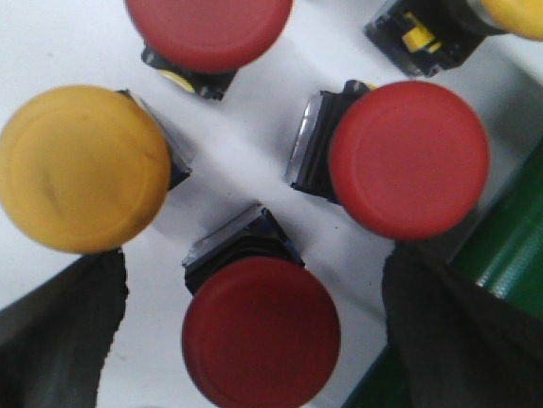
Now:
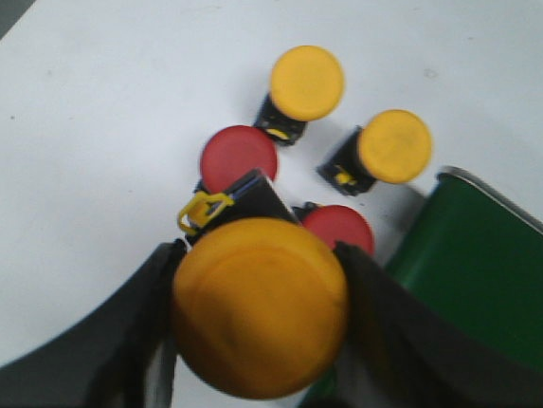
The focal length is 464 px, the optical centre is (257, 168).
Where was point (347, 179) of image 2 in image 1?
[423, 41]
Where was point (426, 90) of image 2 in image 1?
out of view
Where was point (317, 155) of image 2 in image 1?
[367, 5]
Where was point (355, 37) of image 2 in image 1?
out of view
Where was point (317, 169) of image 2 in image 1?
[366, 28]
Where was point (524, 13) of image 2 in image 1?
out of view
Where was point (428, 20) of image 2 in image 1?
out of view
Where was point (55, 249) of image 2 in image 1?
out of view
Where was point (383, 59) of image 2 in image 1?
out of view
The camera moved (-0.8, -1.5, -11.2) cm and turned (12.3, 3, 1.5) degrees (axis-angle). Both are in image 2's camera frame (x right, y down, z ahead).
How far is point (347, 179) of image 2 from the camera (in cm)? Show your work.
Same point in image 1: (423, 41)
Lens distortion: small
Corrected for the turn = (423, 41) rotated by (-12.3, -3, -1.5) degrees = (389, 141)
Parallax in x = 389 − 347 = 42 px
Pixels from centre = 389 − 257 = 132 px
Depth = (focal length × move right − pixels from centre × move ahead) / parallax = (464 × (-0.8) − 132 × (-11.2)) / 42 = (-371.2 − (-1478.4)) / 42 = 1107.2 / 42 = 26.4 cm
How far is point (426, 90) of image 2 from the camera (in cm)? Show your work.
Same point in image 1: out of view, so can't triangulate
Estimated depth ≈ 32.0 cm
